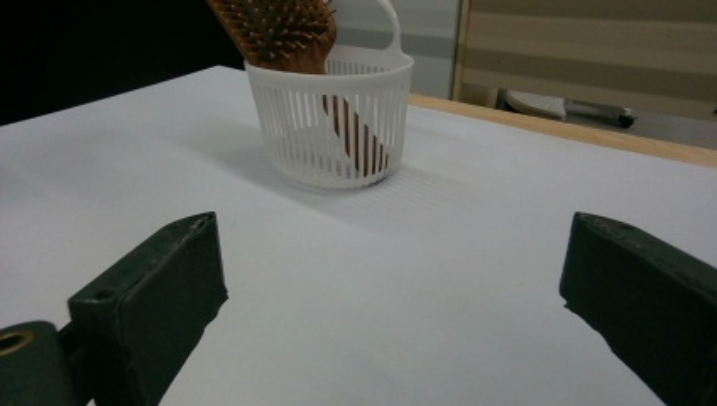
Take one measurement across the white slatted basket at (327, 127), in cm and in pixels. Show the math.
Real size ≈ 13.2 cm
Edges: (265, 144), (410, 76)
Size in pixels = sqrt((410 - 265)^2 + (144 - 76)^2) = 160 px
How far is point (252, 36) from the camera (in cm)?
27.7
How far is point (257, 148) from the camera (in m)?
0.38
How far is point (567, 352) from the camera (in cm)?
18.0
